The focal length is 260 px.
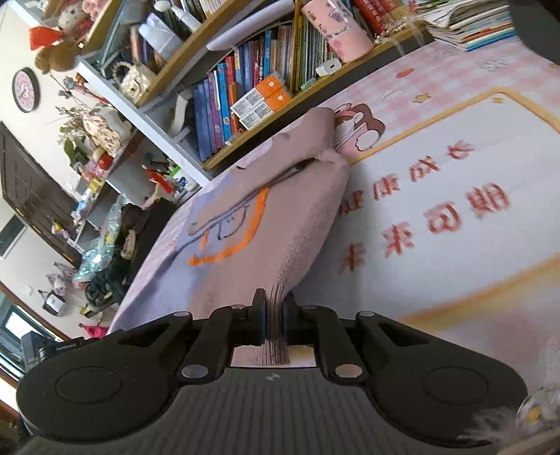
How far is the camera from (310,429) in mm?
39

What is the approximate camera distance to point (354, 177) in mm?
253

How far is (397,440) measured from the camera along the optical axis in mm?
32

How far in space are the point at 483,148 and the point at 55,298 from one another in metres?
2.96

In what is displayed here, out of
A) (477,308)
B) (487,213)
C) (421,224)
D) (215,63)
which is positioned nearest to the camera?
(477,308)

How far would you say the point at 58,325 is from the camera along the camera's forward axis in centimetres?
183.0

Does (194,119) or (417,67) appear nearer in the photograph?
(417,67)

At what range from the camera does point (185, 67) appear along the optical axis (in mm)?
625

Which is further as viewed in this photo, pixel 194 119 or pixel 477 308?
pixel 194 119

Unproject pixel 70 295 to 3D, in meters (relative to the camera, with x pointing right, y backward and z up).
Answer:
(-2.023, -2.025, -0.634)

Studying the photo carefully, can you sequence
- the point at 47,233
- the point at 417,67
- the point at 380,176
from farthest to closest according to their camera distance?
the point at 47,233, the point at 417,67, the point at 380,176

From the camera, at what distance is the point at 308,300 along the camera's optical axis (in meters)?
0.19

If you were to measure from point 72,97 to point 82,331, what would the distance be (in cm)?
227.8

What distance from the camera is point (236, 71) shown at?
1.939 feet

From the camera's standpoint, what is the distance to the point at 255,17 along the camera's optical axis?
40.0cm

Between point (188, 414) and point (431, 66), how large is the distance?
475mm

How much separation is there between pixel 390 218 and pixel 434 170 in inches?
2.28

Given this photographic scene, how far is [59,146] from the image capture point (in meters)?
1.10

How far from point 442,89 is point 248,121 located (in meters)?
0.49

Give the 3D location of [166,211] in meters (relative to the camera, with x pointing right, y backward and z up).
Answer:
(-0.364, -0.865, 0.072)

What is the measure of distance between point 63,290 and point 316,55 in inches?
110.11

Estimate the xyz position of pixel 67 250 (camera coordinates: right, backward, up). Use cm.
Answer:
(-201.3, -201.4, -17.3)
